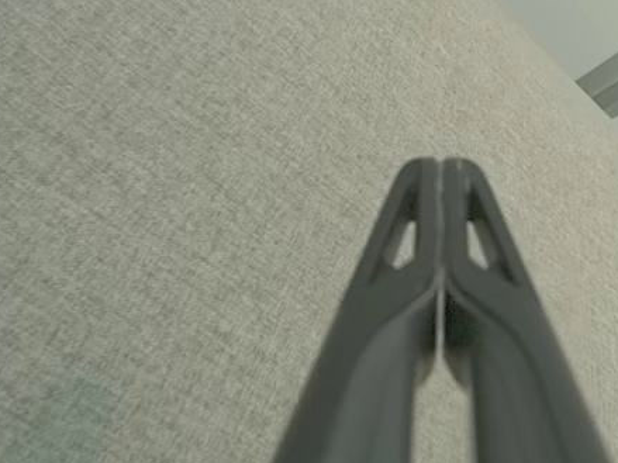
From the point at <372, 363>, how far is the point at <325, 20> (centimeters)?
22

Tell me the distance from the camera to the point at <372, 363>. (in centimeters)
7

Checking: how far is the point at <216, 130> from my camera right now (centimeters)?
21

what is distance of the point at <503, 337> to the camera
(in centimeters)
7

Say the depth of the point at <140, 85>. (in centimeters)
20

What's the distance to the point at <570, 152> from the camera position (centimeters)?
35

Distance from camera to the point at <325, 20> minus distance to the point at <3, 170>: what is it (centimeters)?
9

